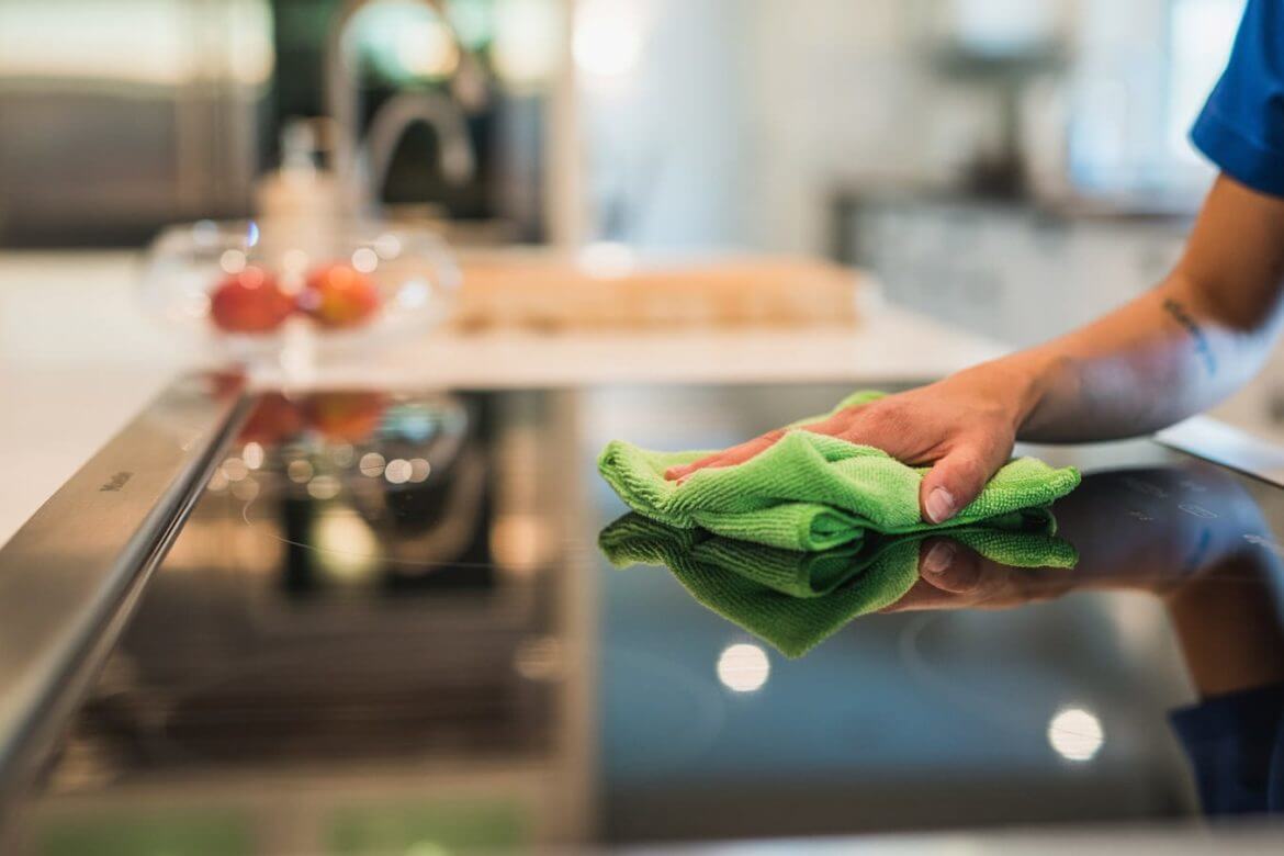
**Question:** What gripper opening do I need for the apple located at (249,302)? (Unit: m) Just the number.
**Answer:** 0.07

**Question:** What is the real-world size of the folded cloth located at (813,492) at its longest? (Unit: m) Just the number.
**Answer:** 0.24

**Question:** In terms of depth, which comes first from the camera: the glass fruit bowl located at (299,282) or the folded cloth located at (813,492)?
**Answer:** folded cloth

**Question:** How much does the glass fruit bowl located at (299,282) measure along its longest side? (Unit: m) Just the number.
**Answer:** 0.28

